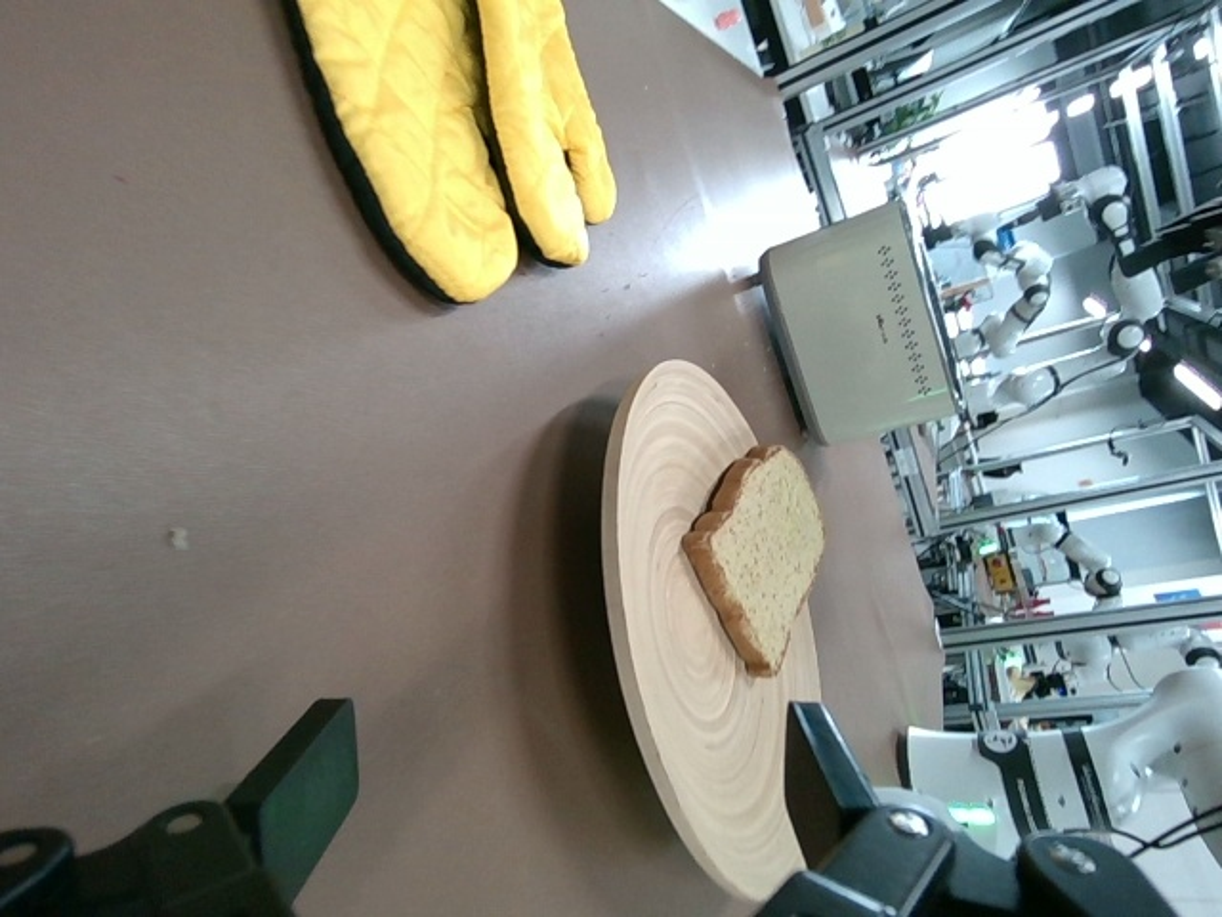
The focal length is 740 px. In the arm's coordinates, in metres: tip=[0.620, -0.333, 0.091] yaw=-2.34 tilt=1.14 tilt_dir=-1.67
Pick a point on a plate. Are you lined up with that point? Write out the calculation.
Plate: pixel (695, 763)
Spot straight below the gripper: (288, 778)
Offset right in the picture ≈ 0.230 m
Offset up in the picture ≈ 0.028 m
Picture right, in the arm's axes = (cos(yaw), sin(yaw)) = (cos(-2.34), sin(-2.34)) = (-0.696, -0.718)
Picture up, in the arm's axes = (-sin(yaw), cos(yaw)) = (0.718, -0.696)
Move = offset right × picture right + offset up × picture up = 0.230 × (-0.696, -0.718) + 0.028 × (0.718, -0.696) = (-0.140, -0.185) m
New position = tip + move = (0.620, -0.333) + (-0.140, -0.185) = (0.480, -0.518) m
Length of the move = √((-0.140)² + (-0.185)²) = 0.232 m
Lined up (within 0.02 m)? 0.232 ≥ 0.02, so no
